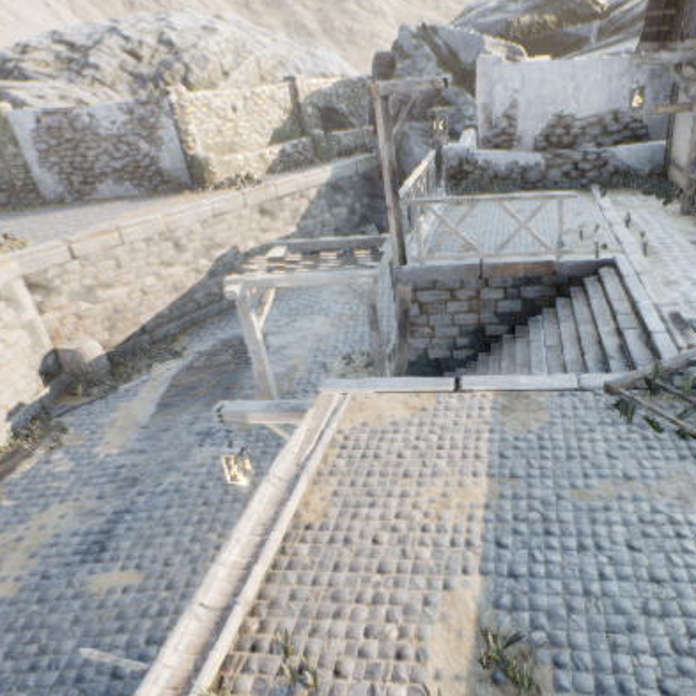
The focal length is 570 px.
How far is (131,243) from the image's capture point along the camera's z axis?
17.9m

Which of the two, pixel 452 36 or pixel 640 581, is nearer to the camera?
pixel 640 581

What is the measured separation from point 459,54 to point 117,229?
15.8m

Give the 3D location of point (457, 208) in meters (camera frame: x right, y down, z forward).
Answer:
(2.93, -3.53, 15.03)

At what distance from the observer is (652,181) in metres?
14.0

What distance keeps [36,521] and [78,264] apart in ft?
26.0

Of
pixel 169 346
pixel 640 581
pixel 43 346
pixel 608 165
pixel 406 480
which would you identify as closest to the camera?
pixel 640 581

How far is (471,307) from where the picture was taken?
10990 millimetres

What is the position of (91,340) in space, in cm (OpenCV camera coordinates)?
(-658, -3, 1635)

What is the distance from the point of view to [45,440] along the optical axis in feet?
46.0

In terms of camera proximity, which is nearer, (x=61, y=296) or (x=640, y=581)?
(x=640, y=581)

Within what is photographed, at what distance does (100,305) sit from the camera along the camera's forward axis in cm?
1739

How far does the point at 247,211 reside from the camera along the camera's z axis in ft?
68.2

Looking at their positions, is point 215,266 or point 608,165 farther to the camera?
point 215,266

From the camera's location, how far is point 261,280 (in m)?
12.3

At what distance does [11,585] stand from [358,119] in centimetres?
2534

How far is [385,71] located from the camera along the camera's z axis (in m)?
27.5

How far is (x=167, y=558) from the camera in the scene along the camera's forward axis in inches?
374

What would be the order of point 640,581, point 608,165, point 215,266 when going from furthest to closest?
1. point 215,266
2. point 608,165
3. point 640,581

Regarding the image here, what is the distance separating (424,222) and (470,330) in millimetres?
3601

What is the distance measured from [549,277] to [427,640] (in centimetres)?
824

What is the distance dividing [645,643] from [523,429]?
2.61 metres

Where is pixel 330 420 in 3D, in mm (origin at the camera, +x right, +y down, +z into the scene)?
(-162, 825, 6286)
